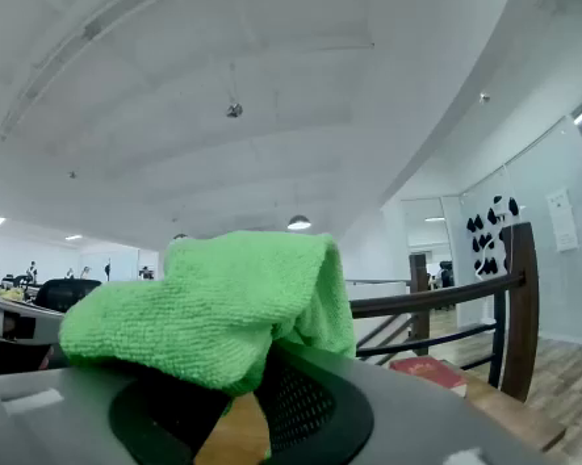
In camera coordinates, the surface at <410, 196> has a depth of 348.3cm.
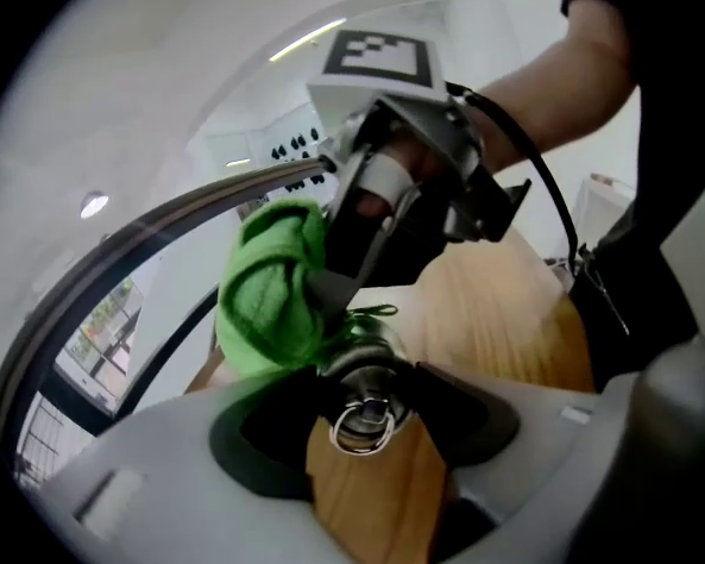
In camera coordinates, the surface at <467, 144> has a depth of 7.1cm.
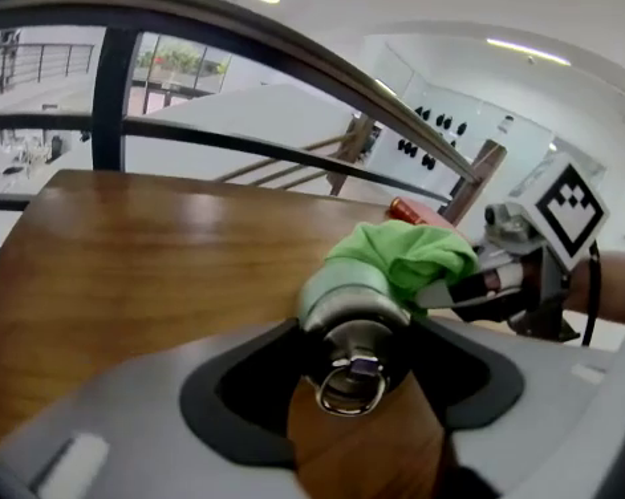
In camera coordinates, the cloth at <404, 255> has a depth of 14.3cm.
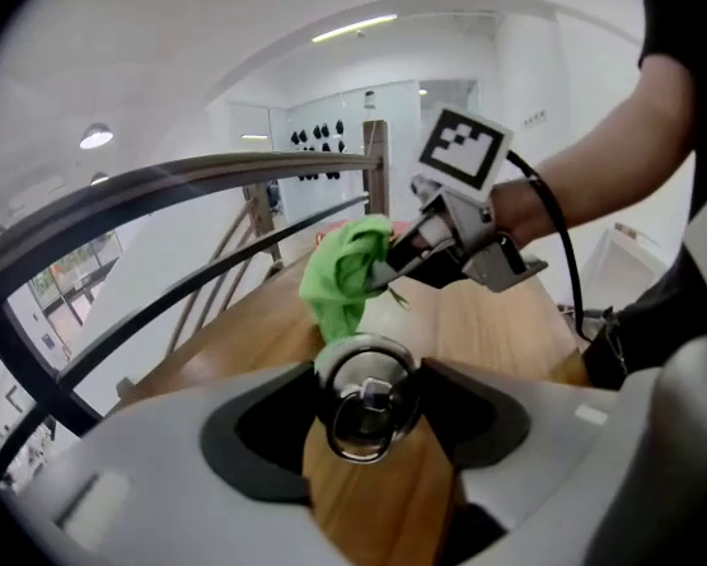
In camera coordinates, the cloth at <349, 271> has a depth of 17.4cm.
